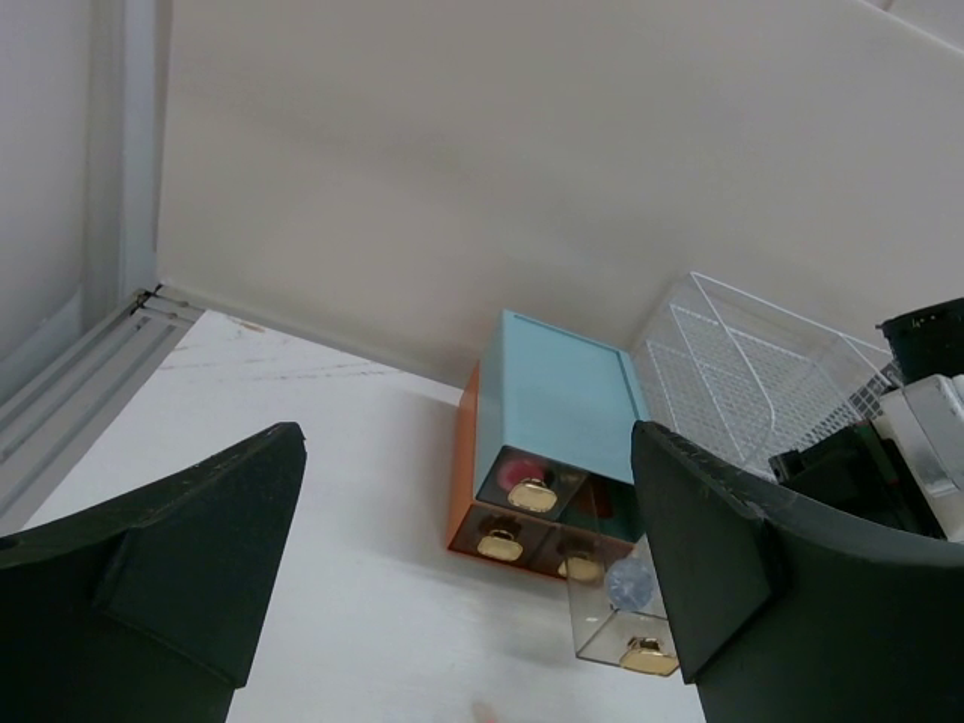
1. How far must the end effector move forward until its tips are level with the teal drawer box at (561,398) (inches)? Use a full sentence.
Only counting the approach direction, the teal drawer box at (561,398) is forward of the fingertip plane by 9.9 in.
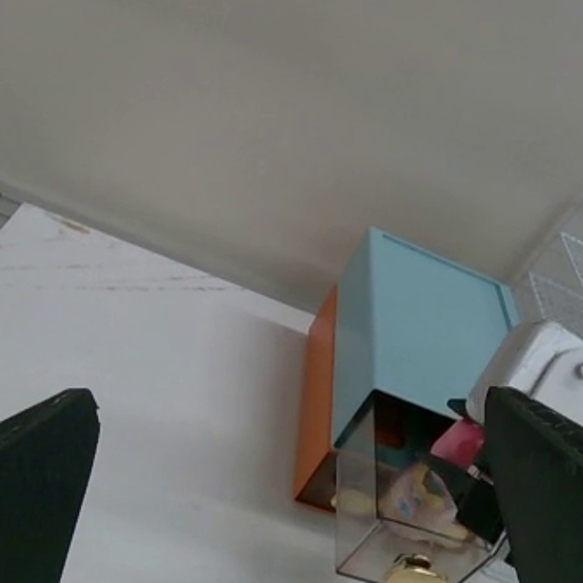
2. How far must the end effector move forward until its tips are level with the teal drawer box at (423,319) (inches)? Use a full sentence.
Only counting the approach direction, the teal drawer box at (423,319) is forward of the fingertip plane by 11.1 in.
